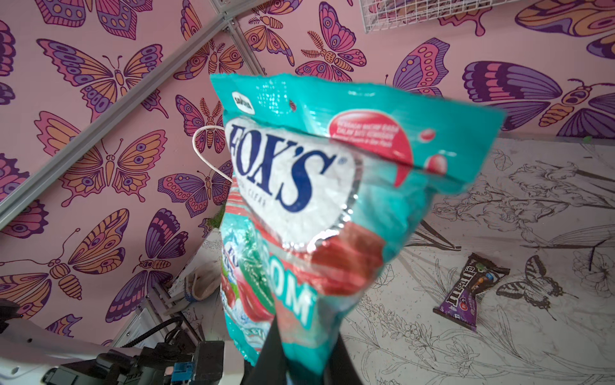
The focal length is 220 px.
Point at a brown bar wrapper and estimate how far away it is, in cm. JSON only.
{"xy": [471, 293], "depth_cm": 34.8}
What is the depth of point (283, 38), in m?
0.652
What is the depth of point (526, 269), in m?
0.355
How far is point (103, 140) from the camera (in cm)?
52.6
